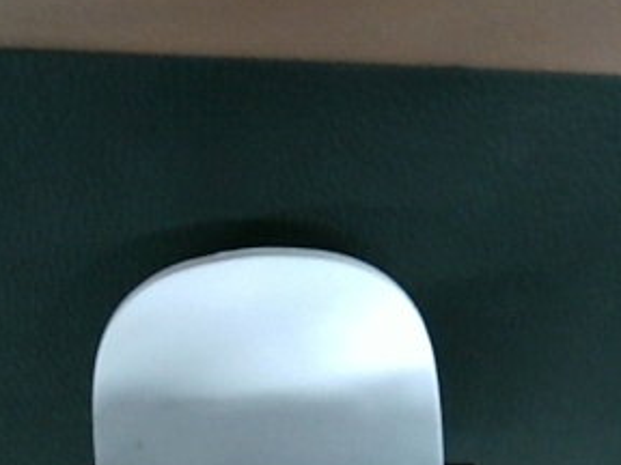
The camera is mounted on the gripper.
the point at (337,201) depth estimate (meters): 0.15
mouse position in the image: (270,459)
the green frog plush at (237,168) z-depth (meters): Not in view.
